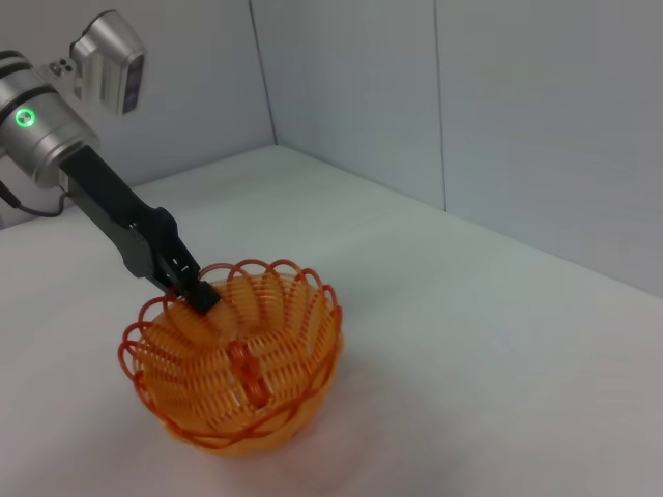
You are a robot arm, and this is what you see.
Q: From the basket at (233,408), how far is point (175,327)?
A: about 7.9 cm
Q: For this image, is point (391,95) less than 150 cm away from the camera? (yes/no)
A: yes
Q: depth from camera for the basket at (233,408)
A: about 42.0 cm
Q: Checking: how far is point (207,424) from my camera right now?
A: about 41.3 cm
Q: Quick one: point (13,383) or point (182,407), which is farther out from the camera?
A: point (13,383)
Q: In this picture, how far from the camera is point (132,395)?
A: about 46.4 cm
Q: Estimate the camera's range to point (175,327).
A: about 45.9 cm
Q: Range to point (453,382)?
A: about 42.7 cm
